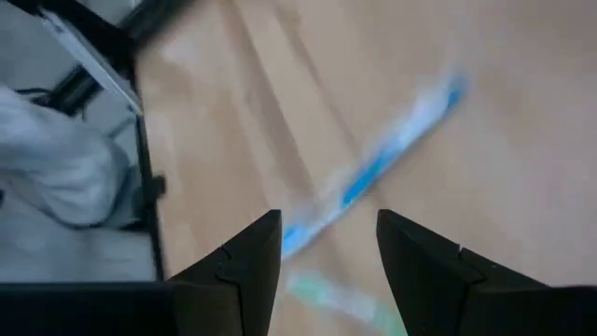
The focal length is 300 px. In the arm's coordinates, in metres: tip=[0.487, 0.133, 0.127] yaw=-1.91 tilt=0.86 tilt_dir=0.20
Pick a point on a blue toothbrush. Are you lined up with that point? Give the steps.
Blue toothbrush: at (392, 150)
Spot straight below the gripper: (402, 246)
Gap right in the image ≈ 0.001 m
Gap up in the image ≈ 0.067 m
Image right, in the arm's axes = (cos(yaw), sin(yaw)) = (cos(-1.91), sin(-1.91)) = (-0.333, -0.943)
Image up, in the arm's axes = (-sin(yaw), cos(yaw)) = (0.943, -0.333)
Move = gap right * image right + gap up * image up = 0.001 * (-0.333, -0.943) + 0.067 * (0.943, -0.333) = (0.063, -0.023) m
Goal = tip + move = (0.487, 0.133) + (0.063, -0.023) = (0.550, 0.110) m
Distance to move = sqrt(0.063^2 + (-0.023)^2) = 0.067 m
Lined up (within 0.02 m)? 0.067 >= 0.02, so no
